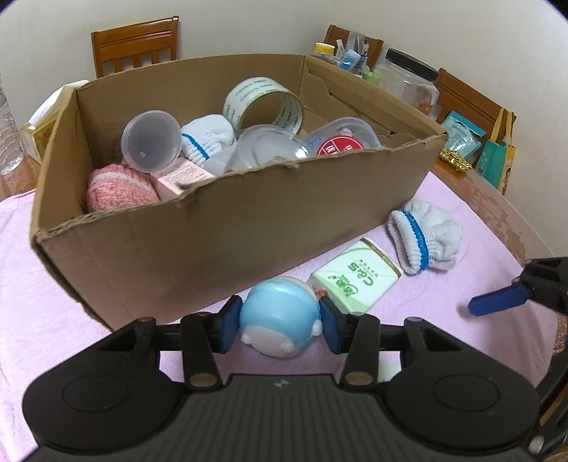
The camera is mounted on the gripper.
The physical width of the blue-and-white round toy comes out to 4.0 cm.
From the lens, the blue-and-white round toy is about 11.8 cm away.
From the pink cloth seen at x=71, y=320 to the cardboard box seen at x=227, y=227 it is 13.5 cm.
